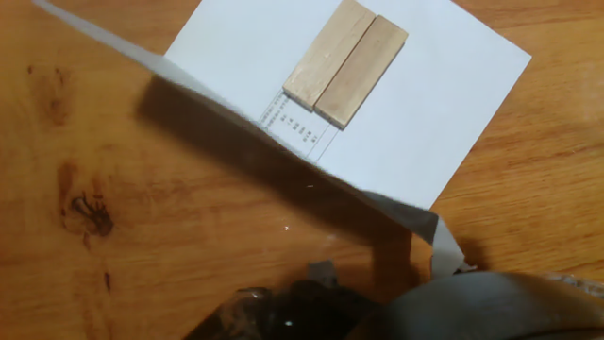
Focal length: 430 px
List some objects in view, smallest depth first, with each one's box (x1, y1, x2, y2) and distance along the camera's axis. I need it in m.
1. wooden block: [315, 16, 408, 128]; 0.283 m
2. wooden block: [283, 0, 376, 110]; 0.284 m
3. white paper sheet: [34, 0, 530, 278]; 0.294 m

